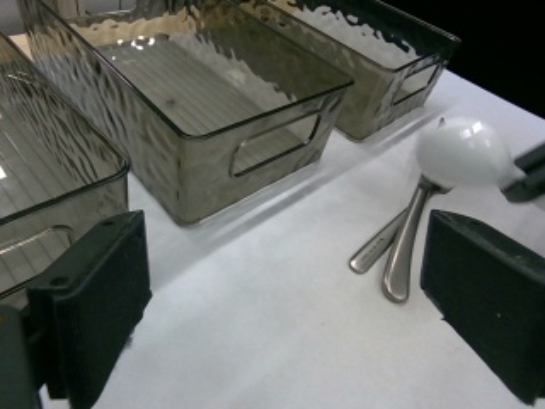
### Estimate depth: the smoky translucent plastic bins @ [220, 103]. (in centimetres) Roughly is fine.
Around 36 cm

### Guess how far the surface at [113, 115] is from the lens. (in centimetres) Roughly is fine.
Around 25 cm

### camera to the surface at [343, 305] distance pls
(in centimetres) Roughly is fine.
Around 23 cm

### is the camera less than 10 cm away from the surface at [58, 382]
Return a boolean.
True

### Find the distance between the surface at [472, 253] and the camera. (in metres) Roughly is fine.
Around 0.08 m

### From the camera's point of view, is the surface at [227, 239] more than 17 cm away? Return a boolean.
True

